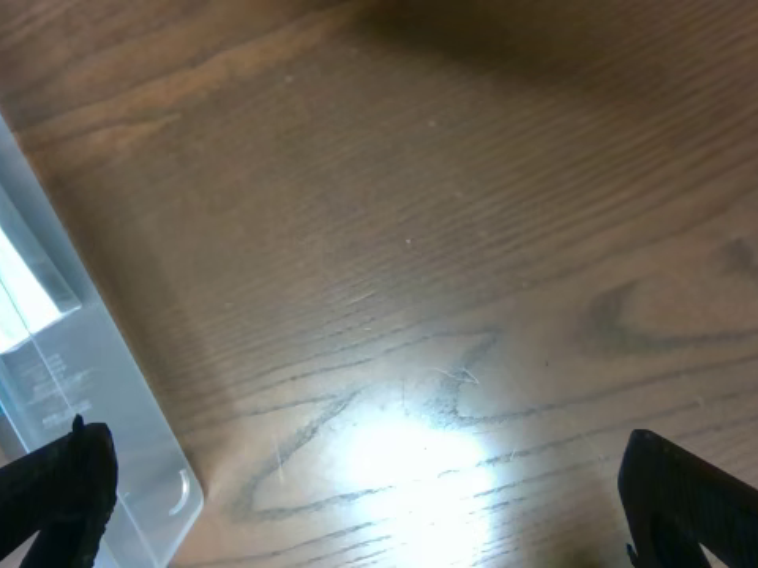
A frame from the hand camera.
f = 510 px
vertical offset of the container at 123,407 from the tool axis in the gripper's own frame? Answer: It's 12.7 cm down in the gripper's frame.
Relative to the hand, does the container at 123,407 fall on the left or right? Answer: That's left.
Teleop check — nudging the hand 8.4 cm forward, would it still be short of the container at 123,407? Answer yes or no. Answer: Yes.
